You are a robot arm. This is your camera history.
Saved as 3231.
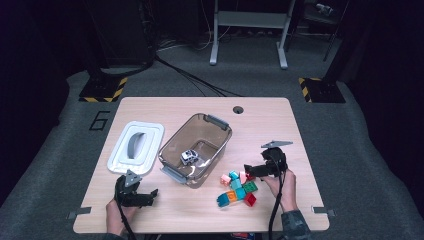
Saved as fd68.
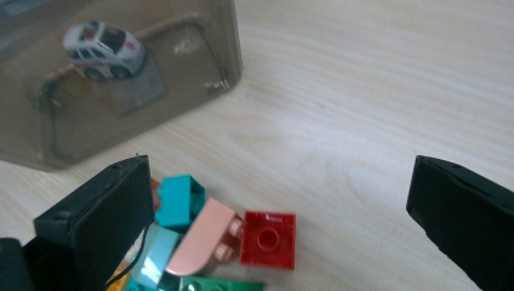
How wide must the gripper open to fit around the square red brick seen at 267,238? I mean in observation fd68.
That'd be about 3.1 centimetres.
